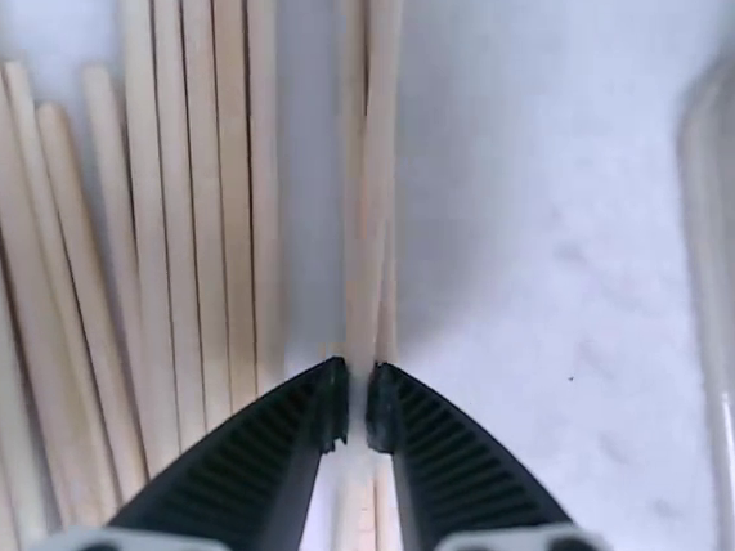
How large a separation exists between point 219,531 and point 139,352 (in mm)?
66

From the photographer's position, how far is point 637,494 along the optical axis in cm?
15.5

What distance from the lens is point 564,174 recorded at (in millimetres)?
139

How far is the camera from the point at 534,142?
0.137 metres

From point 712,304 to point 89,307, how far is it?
151mm

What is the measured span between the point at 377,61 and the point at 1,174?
84 mm

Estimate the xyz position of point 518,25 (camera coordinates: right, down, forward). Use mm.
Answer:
(34, -57, 133)

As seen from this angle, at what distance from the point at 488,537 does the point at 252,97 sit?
0.099 metres

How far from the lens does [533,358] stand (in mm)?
147

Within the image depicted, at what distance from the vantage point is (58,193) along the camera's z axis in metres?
0.128

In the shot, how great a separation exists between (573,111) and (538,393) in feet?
0.230

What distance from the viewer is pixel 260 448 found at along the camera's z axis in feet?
0.332

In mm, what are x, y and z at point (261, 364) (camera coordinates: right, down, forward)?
(-26, 22, 141)

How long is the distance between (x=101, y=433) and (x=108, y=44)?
8.9cm

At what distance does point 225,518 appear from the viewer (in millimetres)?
86

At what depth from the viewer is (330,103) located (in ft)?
0.435

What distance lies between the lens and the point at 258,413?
0.362 ft

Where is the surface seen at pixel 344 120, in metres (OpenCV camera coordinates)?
(-0.005, -0.035, 0.133)
